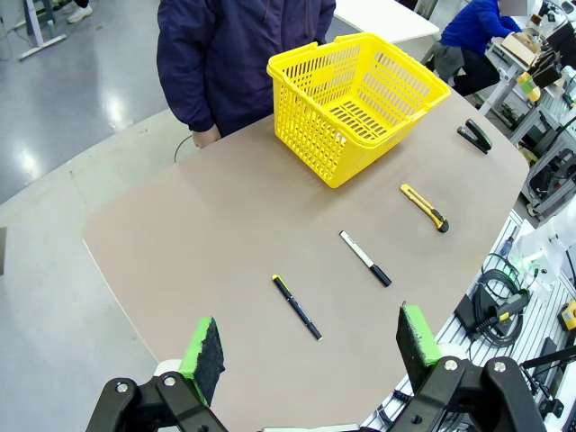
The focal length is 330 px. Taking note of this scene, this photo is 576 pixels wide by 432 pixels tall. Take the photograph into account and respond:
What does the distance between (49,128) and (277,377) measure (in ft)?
6.96

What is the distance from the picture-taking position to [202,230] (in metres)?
0.57

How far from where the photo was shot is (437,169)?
76.5 cm

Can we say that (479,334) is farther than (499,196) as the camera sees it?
No

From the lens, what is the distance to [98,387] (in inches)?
43.76

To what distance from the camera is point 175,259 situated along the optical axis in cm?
53.7

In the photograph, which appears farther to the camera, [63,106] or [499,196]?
[63,106]

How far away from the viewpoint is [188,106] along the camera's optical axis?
2.617 ft

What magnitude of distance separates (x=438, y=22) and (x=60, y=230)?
4454 millimetres

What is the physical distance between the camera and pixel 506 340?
0.71 m

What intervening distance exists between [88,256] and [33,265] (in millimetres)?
332

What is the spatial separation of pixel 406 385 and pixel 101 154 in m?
1.84

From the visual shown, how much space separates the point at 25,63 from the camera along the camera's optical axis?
6.375 ft

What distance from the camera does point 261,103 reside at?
2.657 ft

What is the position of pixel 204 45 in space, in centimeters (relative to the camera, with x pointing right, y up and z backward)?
(-19.1, 40.6, -67.5)

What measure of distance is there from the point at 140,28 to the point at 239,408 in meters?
3.01

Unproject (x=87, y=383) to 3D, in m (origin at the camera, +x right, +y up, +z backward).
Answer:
(-0.865, -0.721, -1.105)

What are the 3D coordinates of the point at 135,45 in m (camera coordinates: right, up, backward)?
(-1.231, 1.416, -2.205)

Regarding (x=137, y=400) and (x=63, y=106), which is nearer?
(x=137, y=400)

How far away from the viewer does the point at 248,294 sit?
0.53 meters

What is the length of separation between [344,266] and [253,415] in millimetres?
305

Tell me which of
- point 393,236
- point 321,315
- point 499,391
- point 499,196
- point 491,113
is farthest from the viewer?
point 491,113

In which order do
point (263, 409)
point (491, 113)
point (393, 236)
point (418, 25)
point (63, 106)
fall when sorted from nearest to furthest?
1. point (263, 409)
2. point (393, 236)
3. point (418, 25)
4. point (63, 106)
5. point (491, 113)
